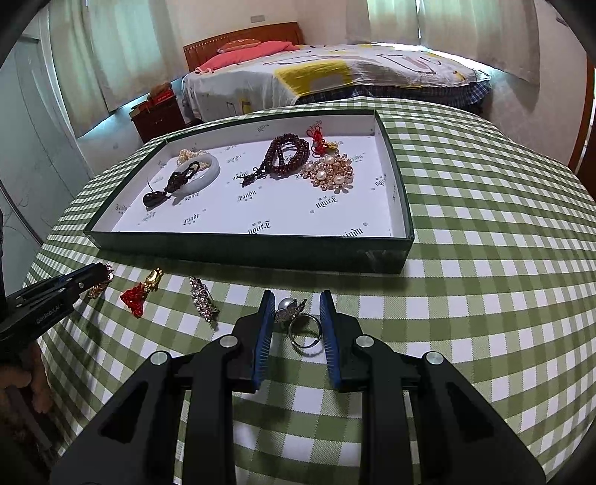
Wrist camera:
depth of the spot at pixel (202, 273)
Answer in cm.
16.5

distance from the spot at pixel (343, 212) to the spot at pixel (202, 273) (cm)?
12.0

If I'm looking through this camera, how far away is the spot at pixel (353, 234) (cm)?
16.5

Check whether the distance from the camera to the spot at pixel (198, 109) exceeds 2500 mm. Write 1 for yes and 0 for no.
0

